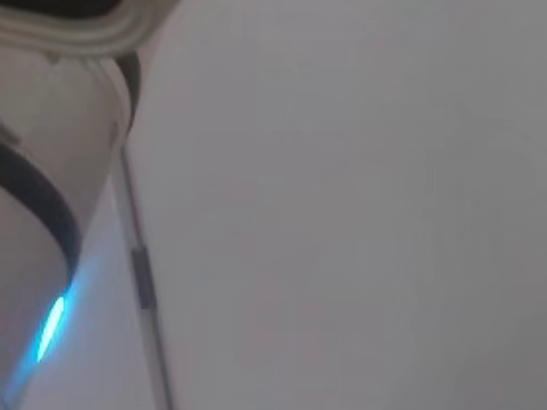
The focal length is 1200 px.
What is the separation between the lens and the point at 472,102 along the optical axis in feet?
2.789

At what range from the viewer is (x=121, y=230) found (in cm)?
84.0

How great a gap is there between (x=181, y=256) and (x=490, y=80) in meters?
0.250

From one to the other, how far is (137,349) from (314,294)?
0.421ft

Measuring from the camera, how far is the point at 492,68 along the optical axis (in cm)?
85.0

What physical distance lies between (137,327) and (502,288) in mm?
259

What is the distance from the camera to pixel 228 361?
2.779 ft

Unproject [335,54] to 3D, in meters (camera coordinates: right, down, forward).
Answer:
(0.044, -0.105, 0.846)

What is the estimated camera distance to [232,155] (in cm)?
84.4

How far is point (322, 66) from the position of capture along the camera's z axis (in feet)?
2.774

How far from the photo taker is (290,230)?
847mm

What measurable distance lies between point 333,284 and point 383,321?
4.5cm

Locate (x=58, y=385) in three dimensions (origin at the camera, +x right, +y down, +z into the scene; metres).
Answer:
(-0.149, 0.126, 0.849)

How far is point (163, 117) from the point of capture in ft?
2.751

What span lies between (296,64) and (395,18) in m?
0.076

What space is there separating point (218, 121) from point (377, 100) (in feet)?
0.366

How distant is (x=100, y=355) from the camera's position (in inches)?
33.30

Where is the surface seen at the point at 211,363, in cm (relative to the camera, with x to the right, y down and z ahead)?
(-4.4, 11.1, 84.6)
